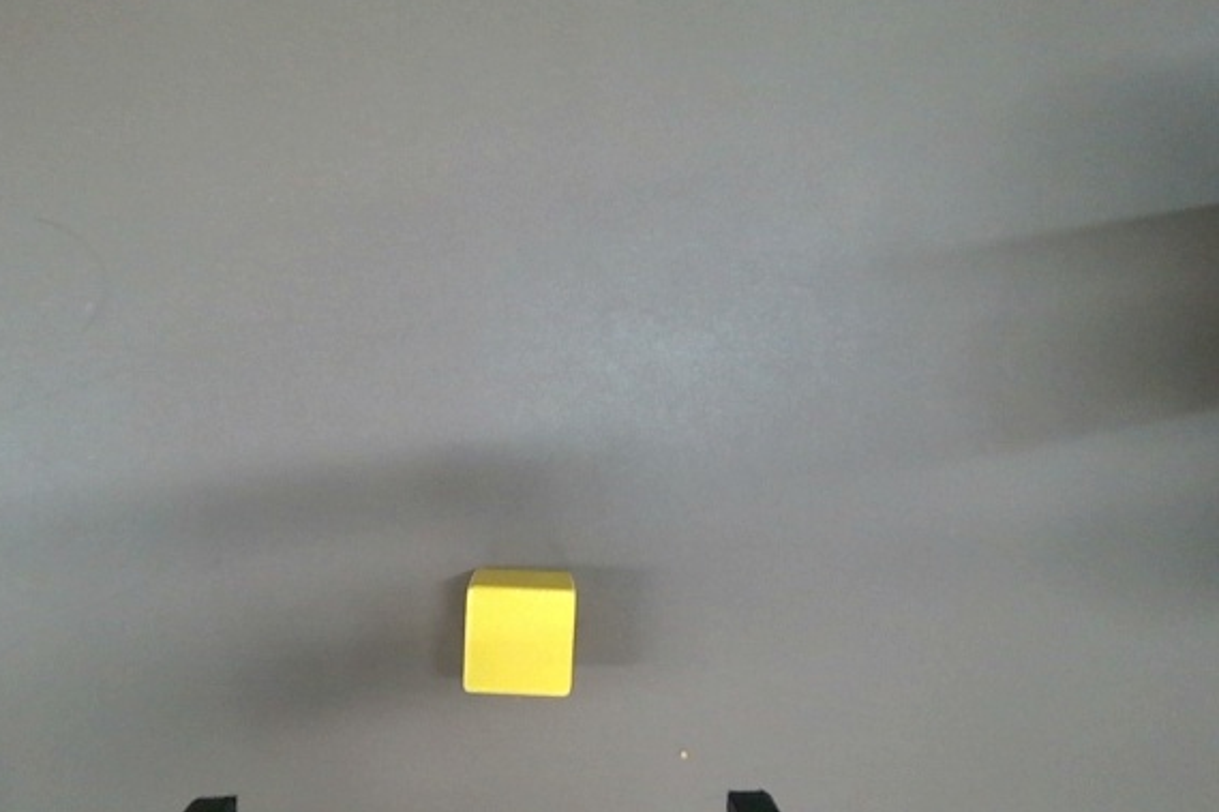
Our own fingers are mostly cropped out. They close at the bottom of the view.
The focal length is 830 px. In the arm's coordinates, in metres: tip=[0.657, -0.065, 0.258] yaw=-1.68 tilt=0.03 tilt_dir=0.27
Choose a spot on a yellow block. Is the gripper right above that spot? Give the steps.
Yellow block: pixel (521, 611)
Where the gripper would land: (515, 598)
Error right in the image: about 0.002 m
Error up in the image: about -0.006 m
Image right, in the arm's axes = (cos(yaw), sin(yaw)) = (cos(-1.68), sin(-1.68)) = (-0.109, -0.994)
Image up, in the arm's axes = (-sin(yaw), cos(yaw)) = (0.994, -0.109)
Move = error right * image right + error up * image up = 0.002 * (-0.109, -0.994) + (-0.006) * (0.994, -0.109) = (-0.006, -0.001) m
Goal = tip + move = (0.657, -0.065) + (-0.006, -0.001) = (0.651, -0.066) m
Distance to move = sqrt((-0.006)^2 + (-0.001)^2) = 0.006 m
Lined up (within 0.02 m)? 0.006 < 0.02, so yes
